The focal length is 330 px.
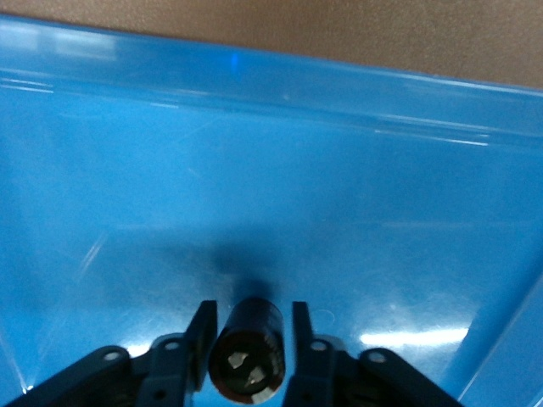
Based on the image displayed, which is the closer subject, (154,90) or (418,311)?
(154,90)

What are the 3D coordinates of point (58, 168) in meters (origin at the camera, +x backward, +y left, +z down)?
(-0.134, 0.089, -0.016)

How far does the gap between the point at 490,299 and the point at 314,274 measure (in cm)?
10.6

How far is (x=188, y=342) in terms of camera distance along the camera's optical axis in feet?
0.397

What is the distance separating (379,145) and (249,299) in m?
0.100

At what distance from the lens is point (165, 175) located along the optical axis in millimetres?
139

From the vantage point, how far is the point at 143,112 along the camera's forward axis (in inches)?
4.93

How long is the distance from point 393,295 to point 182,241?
0.116 metres

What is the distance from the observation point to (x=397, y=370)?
0.102 meters

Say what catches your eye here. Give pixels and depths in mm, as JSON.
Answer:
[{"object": "small dark cylindrical capacitor", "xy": [249, 360], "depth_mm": 132}]

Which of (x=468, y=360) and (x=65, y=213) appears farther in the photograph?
(x=468, y=360)

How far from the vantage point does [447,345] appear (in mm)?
203

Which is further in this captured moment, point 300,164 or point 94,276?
point 94,276

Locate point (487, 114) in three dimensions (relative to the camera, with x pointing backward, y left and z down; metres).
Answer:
(-0.133, -0.087, -0.038)

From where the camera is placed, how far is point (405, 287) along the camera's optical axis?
0.582 ft

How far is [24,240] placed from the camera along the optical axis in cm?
15.0

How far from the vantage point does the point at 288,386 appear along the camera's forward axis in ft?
0.293
